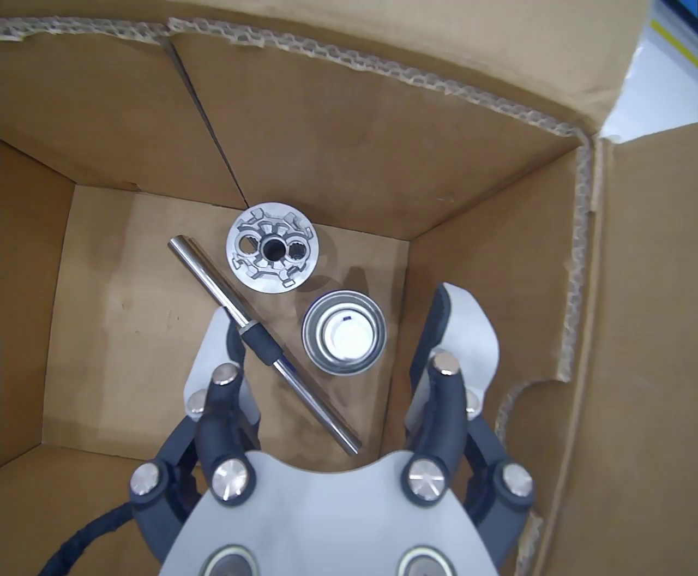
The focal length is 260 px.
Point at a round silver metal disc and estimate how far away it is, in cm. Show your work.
Pixel: (272, 249)
Edge pixels: (226, 247), (318, 247)
Apparent span = 318 − 226 = 92 px
Actual span ≈ 5.9 cm
Depth = focal length × actual span ÷ apparent span = 260 × 5.9 ÷ 92 = 16.7 cm
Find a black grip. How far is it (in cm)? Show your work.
Pixel: (258, 339)
Edge pixels: (249, 328), (276, 360)
Apparent span = √((276 − 249)² + (360 − 328)²) = 42 px
Actual span ≈ 3.3 cm
Depth = focal length × actual span ÷ apparent span = 260 × 3.3 ÷ 42 = 20.4 cm
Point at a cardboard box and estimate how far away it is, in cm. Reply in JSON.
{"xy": [459, 162], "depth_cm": 11.6}
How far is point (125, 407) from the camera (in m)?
0.207
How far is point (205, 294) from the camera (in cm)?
21.6
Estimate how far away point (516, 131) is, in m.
0.091
